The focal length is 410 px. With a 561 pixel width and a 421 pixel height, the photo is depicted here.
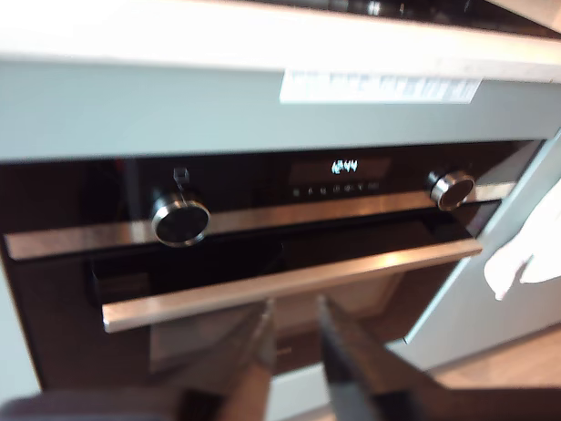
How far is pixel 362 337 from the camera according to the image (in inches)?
3.92

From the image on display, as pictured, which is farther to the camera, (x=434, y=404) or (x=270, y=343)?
(x=270, y=343)

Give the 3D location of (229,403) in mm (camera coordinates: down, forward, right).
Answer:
(37, 78, -10)

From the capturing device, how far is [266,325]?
110 millimetres

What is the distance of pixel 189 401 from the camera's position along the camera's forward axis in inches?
2.29

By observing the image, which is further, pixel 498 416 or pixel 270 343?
pixel 270 343

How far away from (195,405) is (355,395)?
39 millimetres

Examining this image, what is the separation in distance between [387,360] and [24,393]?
1.408ft

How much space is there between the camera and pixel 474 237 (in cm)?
49.5

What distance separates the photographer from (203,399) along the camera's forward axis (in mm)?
65

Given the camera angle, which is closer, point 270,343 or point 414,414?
point 414,414

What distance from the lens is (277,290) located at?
1.323 ft

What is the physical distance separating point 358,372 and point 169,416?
0.143 feet

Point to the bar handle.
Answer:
(287,283)

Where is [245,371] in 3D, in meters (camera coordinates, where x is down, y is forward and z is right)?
(0.035, 0.089, -0.008)

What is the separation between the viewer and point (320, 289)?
0.434 m

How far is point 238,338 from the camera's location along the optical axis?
0.100 metres
